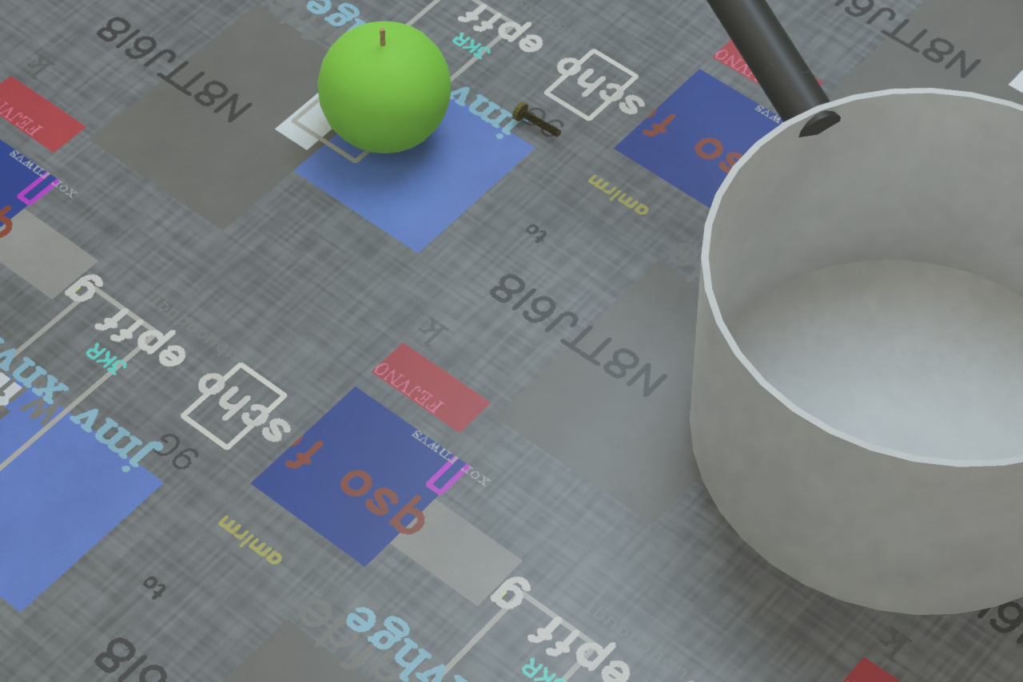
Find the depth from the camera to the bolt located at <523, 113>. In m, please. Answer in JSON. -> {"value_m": 1.275}
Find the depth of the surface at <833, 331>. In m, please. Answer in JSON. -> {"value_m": 1.199}
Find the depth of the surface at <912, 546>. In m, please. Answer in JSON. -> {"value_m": 1.070}
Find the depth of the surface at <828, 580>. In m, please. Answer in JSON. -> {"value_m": 1.110}
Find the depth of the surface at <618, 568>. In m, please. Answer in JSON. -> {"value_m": 1.125}
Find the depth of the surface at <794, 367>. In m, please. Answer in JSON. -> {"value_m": 1.186}
